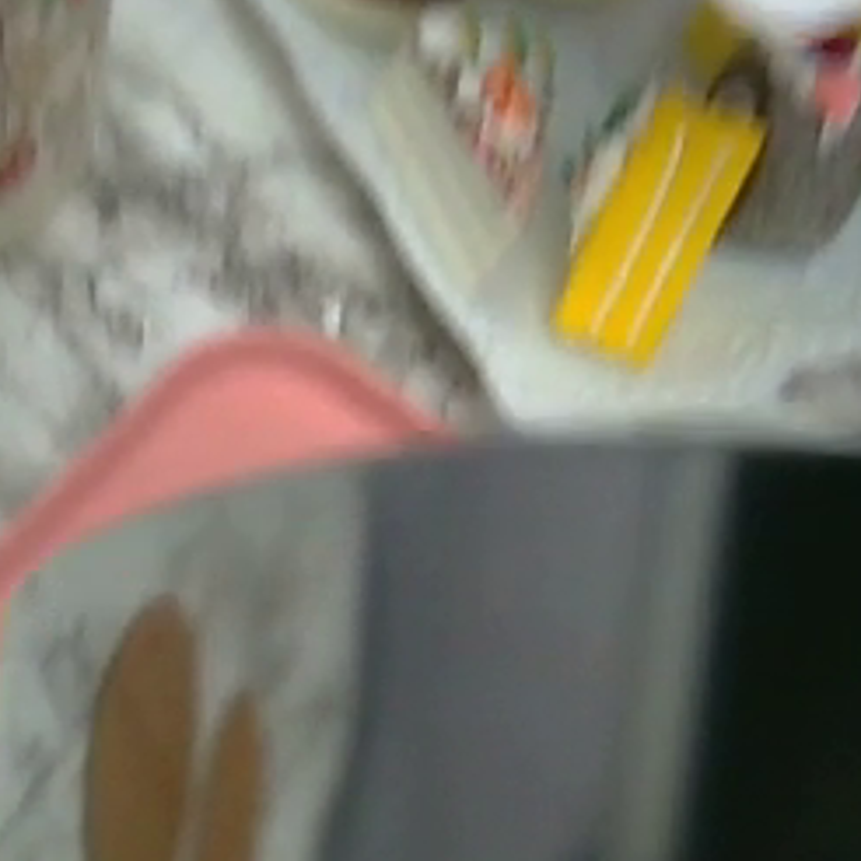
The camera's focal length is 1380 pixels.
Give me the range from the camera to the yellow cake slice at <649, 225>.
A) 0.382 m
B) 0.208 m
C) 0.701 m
A) 0.382 m
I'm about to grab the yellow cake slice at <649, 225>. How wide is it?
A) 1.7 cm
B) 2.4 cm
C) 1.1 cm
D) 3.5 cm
D) 3.5 cm
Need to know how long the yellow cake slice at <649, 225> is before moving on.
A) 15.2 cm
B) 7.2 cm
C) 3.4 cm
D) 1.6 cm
B) 7.2 cm
